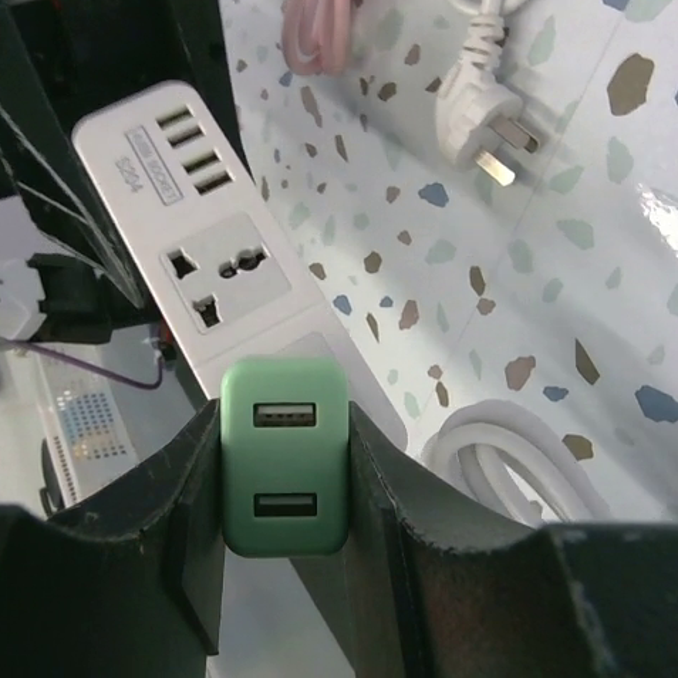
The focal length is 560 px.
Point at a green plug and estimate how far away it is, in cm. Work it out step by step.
Position in the image: (284, 407)
Edge pixels: (284, 358), (284, 556)
Apparent size = 556 - 358 = 198 px
Real size ≈ 3.9 cm
Depth = focal length * real size / apparent size = 560 * 3.9 / 198 = 11.0 cm
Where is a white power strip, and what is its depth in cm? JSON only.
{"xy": [233, 290], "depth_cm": 16.9}
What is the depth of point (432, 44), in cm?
25.4
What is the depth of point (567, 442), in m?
0.237
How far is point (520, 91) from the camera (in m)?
0.222
